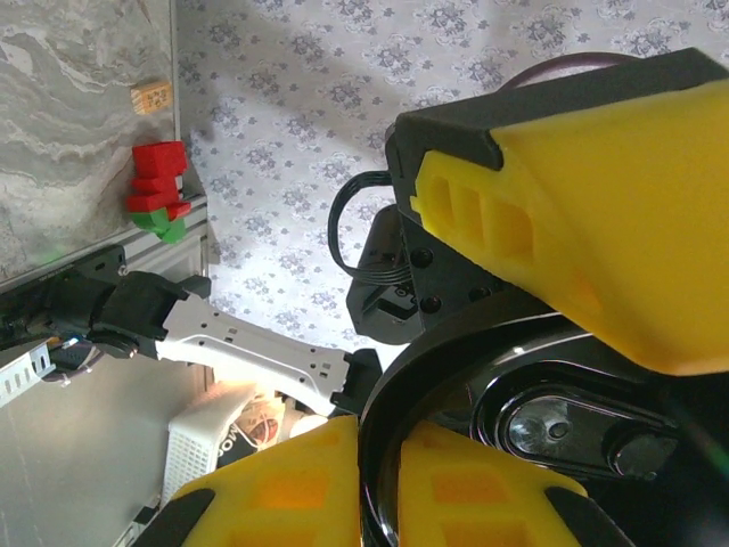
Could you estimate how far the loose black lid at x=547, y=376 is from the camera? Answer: around 9.5 cm
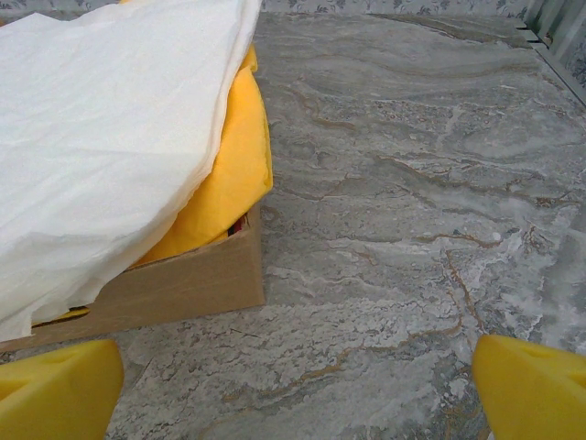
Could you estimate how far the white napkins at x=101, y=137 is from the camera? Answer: around 16.0 cm
